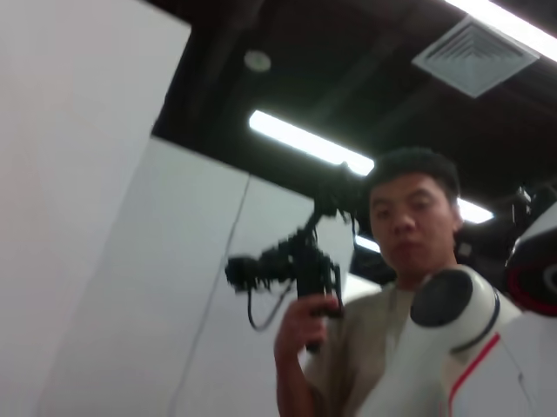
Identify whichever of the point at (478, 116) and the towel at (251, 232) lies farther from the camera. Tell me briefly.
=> I can't see the towel here.
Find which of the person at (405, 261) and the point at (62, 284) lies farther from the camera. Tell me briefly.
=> My answer is the person at (405, 261).
